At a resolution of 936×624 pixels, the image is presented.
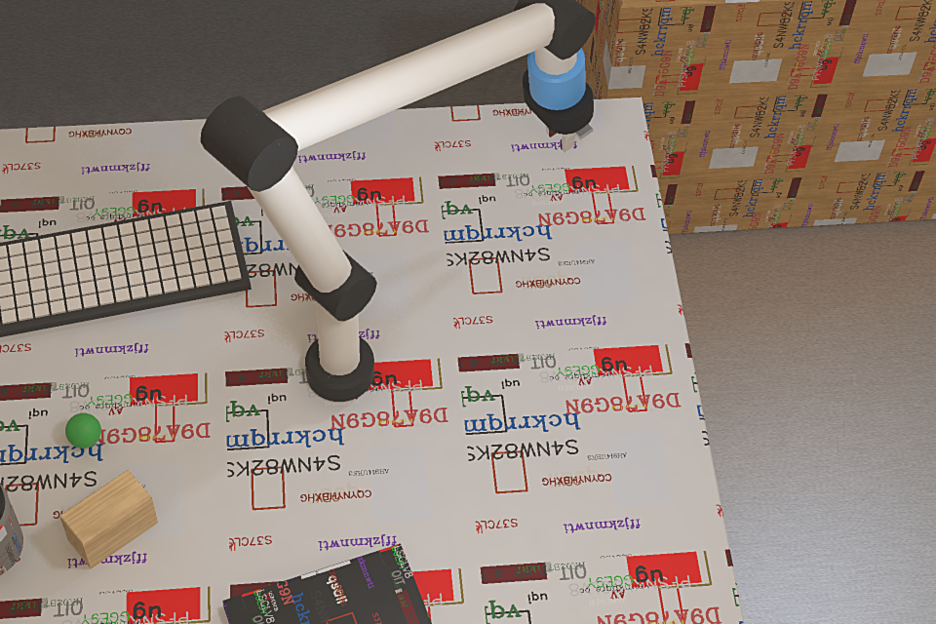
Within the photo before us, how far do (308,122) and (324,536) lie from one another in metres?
0.528

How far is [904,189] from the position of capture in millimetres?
3306

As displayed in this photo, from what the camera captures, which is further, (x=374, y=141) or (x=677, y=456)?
(x=374, y=141)

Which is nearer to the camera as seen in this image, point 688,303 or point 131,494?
point 131,494

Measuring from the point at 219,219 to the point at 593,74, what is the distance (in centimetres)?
116.2

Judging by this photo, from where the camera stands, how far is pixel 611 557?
1.927 meters

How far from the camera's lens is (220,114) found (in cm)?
157.3

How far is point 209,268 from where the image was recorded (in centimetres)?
210.3

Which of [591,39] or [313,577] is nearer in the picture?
[313,577]

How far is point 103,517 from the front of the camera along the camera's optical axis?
6.120 ft

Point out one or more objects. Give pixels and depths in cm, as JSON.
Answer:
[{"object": "block", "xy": [109, 519], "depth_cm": 186.4}]

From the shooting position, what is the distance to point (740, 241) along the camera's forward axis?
3.354 meters

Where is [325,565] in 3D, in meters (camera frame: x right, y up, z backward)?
(-0.155, -0.276, -1.909)

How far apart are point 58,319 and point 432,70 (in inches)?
24.07

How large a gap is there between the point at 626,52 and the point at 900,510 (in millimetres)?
924

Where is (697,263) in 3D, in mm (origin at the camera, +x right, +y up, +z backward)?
(435, 91, -3321)

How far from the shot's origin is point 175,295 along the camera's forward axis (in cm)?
208.3

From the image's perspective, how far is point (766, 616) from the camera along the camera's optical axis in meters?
2.921
